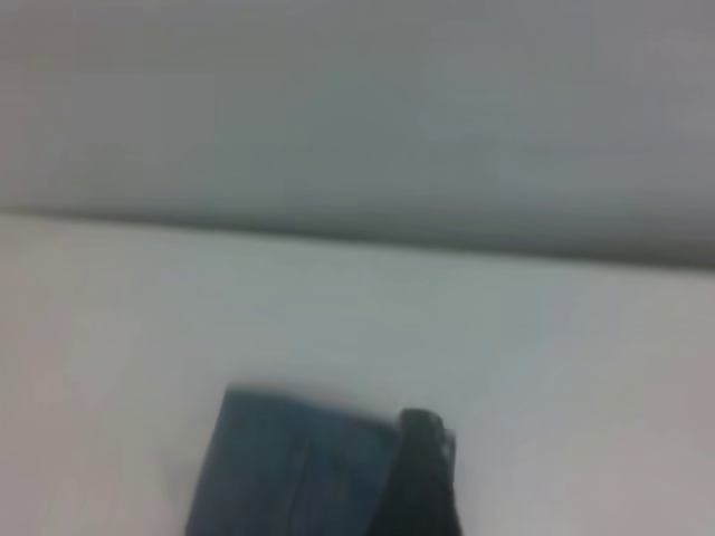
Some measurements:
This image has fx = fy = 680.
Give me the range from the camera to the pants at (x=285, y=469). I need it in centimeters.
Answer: 66.9
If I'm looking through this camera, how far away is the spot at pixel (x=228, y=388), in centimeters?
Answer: 77.4
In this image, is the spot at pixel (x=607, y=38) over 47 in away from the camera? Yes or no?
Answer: no
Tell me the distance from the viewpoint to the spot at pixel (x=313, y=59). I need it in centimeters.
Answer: 59.6
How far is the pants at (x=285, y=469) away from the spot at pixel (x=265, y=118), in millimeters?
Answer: 350
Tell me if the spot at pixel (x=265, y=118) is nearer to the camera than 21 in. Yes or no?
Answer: no
